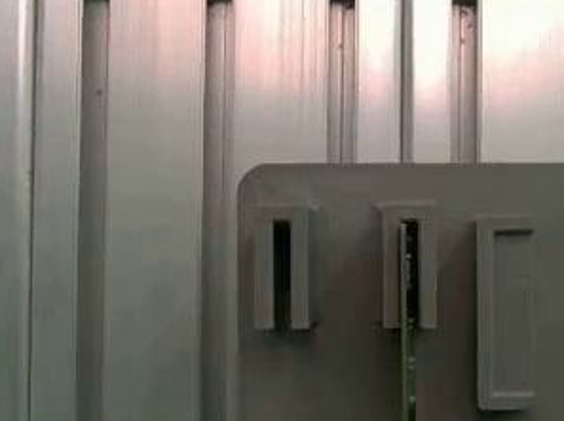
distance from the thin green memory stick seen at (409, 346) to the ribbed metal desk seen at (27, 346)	12.2cm
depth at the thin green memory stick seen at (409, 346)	21.6cm
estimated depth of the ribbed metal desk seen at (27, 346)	25.0cm
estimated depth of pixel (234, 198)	24.6cm
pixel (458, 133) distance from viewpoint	23.9cm
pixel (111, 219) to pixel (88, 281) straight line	2.2cm
